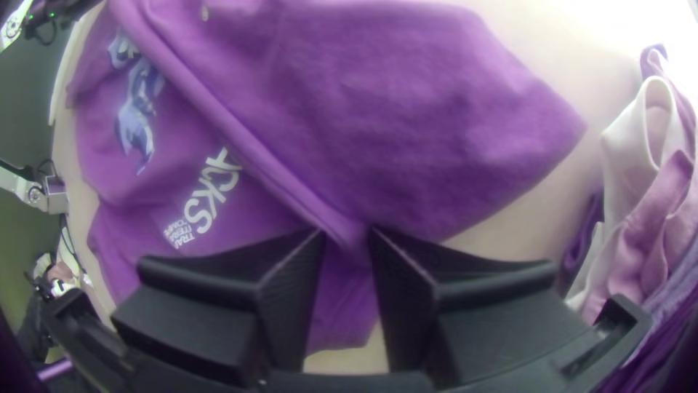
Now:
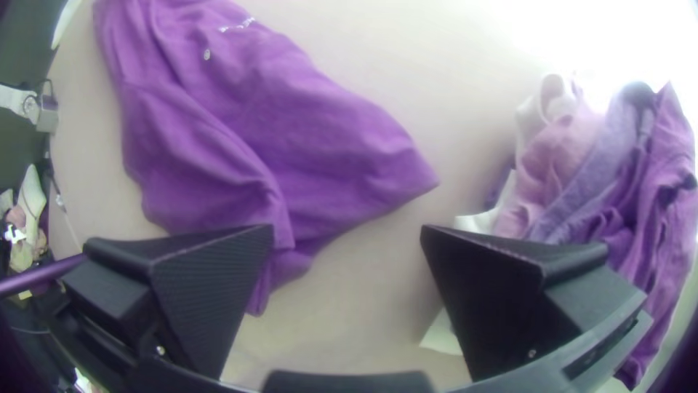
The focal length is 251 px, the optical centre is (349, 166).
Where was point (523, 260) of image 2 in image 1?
on the gripper
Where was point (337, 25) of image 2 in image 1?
hidden
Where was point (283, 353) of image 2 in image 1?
out of view
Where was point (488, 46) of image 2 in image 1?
[541, 33]
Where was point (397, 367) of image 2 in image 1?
out of view
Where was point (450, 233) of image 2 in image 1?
on the gripper
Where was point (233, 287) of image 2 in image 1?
on the gripper
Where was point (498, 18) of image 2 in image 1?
out of view
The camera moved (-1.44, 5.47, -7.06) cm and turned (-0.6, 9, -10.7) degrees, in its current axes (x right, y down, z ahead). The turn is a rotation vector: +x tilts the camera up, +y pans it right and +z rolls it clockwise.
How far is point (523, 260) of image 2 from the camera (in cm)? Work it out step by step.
Match in image 1: it moves with the camera, so can't triangulate
Depth ≈ 4.6 cm
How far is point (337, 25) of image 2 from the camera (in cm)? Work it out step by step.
Match in image 1: hidden, so can't triangulate
Depth ≈ 21.1 cm
